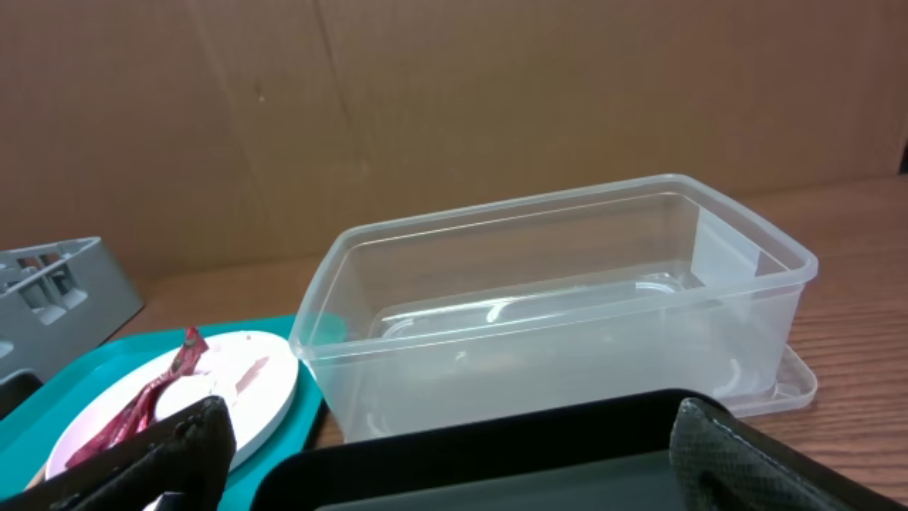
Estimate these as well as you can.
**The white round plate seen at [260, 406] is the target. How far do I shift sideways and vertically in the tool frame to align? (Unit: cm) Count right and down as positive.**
(-15.2, 19.0)

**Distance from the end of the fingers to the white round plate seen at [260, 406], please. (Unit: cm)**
32.0

